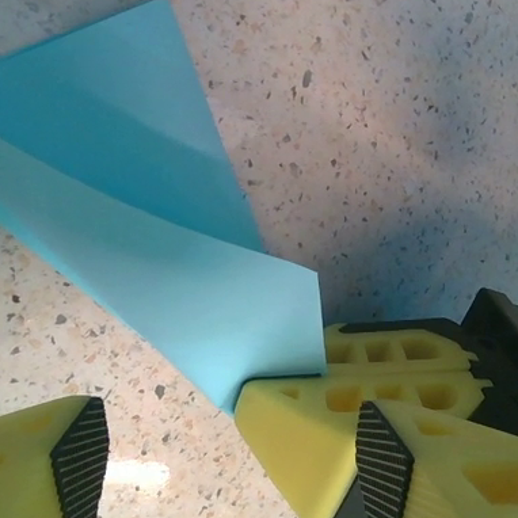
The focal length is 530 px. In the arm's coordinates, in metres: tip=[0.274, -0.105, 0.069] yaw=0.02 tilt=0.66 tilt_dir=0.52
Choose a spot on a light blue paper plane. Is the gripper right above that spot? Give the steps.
Light blue paper plane: pixel (79, 137)
Going straight down, the gripper lands at: (107, 322)
Offset right in the image: about -0.005 m
Offset up in the image: about 0.049 m
Image right, in the arm's axes = (cos(yaw), sin(yaw)) = (cos(0.02), sin(0.02)) = (1.000, 0.020)
Image up, in the arm's axes = (-sin(yaw), cos(yaw)) = (-0.020, 1.000)
Move = offset right * image right + offset up * image up = -0.005 * (1.000, 0.020) + 0.049 * (-0.020, 1.000) = (-0.006, 0.049) m
New position = tip + move = (0.274, -0.105) + (-0.006, 0.049) = (0.268, -0.056) m
Length of the move = sqrt((-0.006)^2 + 0.049^2) = 0.049 m
Lined up (within 0.02 m)? 0.049 >= 0.02, so no
